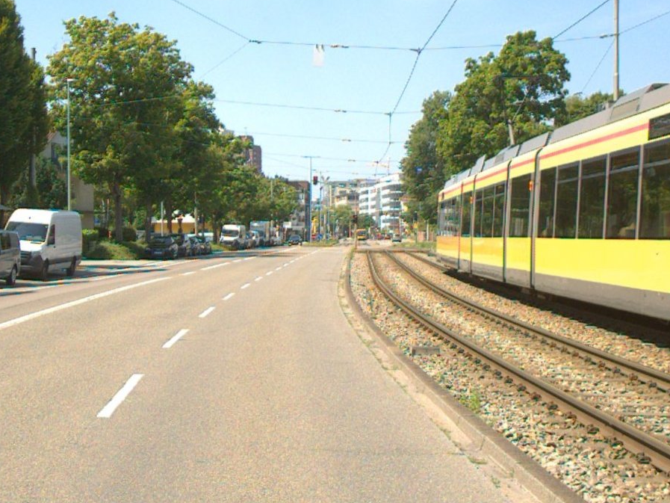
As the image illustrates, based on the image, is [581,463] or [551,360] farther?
[551,360]

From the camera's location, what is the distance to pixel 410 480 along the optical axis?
7.53 meters

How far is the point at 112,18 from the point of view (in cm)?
7821

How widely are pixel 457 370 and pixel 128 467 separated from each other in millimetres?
6552

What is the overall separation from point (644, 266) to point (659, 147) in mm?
1575

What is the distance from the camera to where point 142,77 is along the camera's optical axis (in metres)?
76.9

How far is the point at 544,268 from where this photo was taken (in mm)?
23460

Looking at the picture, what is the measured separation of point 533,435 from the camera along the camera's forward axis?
929 centimetres

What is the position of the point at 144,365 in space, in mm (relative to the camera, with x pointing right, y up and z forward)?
(-2179, -1241, 13693)

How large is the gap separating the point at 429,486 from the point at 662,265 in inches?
380

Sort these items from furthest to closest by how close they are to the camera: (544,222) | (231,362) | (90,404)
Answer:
(544,222) > (231,362) > (90,404)

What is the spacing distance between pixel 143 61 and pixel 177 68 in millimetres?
4576

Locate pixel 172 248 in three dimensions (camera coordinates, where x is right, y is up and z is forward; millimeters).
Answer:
(-10628, 193, 78230)

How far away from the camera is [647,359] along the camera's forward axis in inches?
608

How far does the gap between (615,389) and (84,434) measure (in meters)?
6.09

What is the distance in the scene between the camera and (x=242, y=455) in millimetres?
8266

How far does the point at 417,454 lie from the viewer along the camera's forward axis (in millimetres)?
8560

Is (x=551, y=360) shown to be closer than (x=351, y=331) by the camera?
Yes

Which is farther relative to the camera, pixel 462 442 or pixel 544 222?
pixel 544 222

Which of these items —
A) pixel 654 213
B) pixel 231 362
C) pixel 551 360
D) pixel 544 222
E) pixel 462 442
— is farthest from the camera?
pixel 544 222

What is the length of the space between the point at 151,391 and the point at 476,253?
2320 centimetres

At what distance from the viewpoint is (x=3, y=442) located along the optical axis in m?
8.54

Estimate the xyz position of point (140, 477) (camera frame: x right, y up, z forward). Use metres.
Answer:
(-1.22, -1.35, 7.50)
